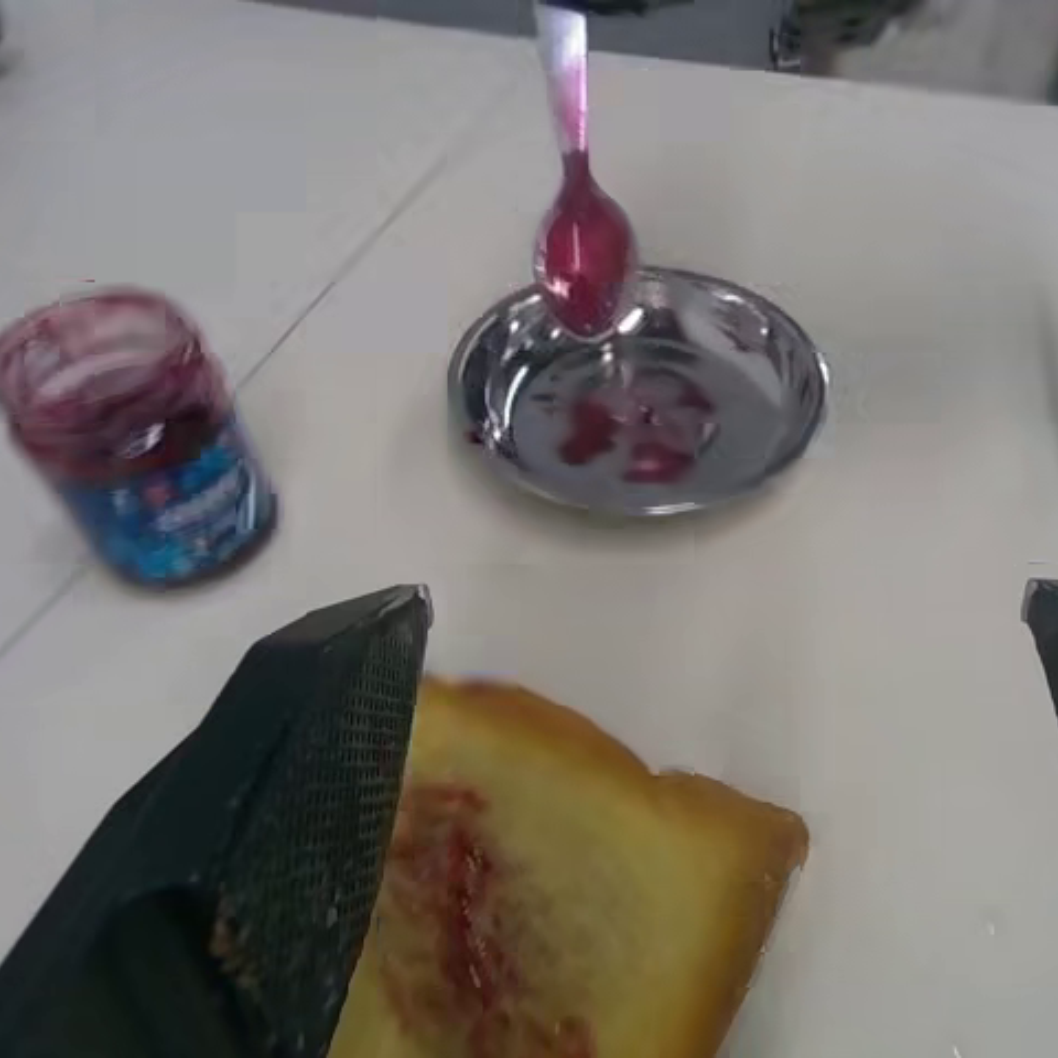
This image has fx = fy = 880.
In this picture, how far from the camera is the jam jar located at <131, 435>? (in cm)
Answer: 23 centimetres.
How big is the jam jar located at <131, 435> along its longest side? (in cm)
Answer: 9 centimetres.
